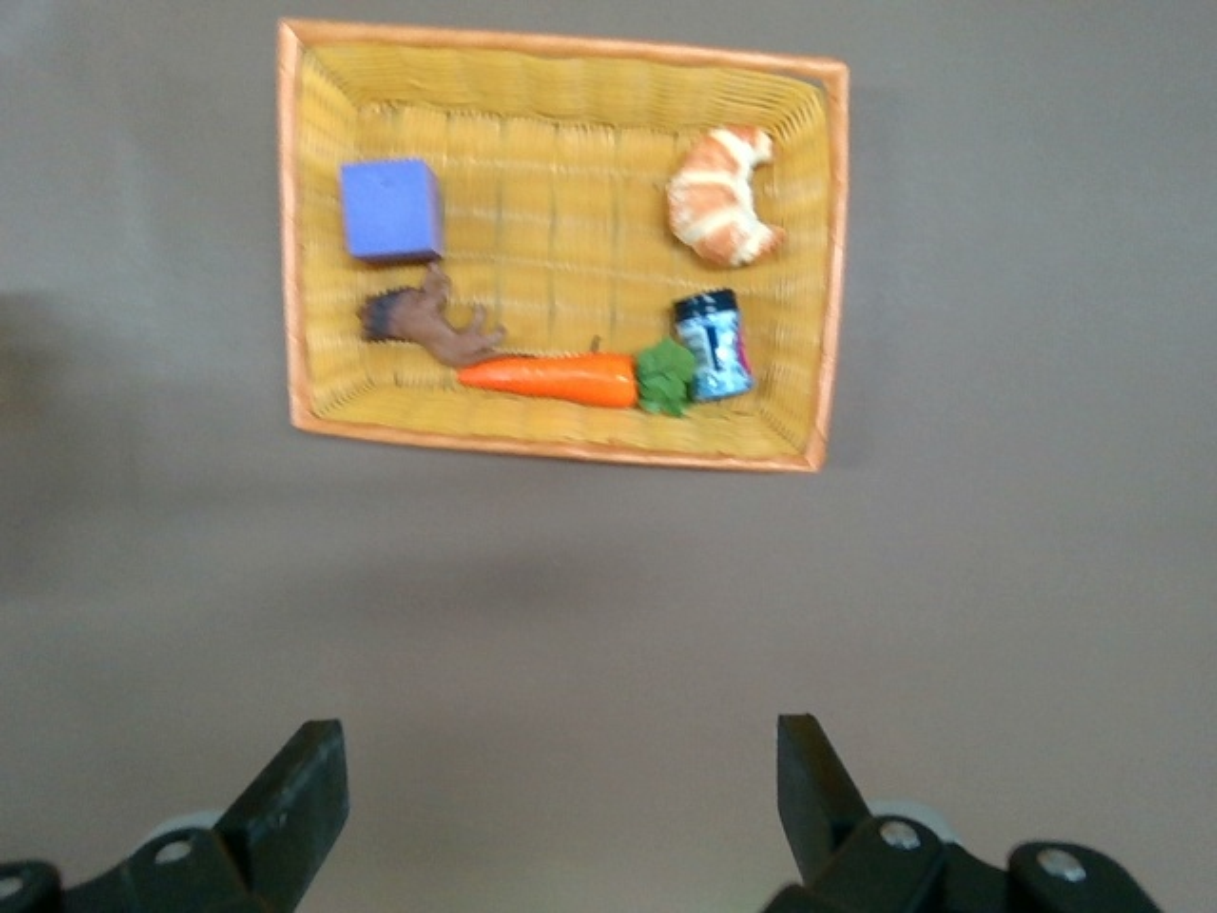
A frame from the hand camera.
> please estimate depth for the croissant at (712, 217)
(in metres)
about 0.531 m
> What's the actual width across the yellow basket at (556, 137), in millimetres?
about 395 mm
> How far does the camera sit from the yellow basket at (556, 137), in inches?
about 22.4 in
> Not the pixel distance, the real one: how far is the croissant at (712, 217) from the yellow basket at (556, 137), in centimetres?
about 14.3 cm
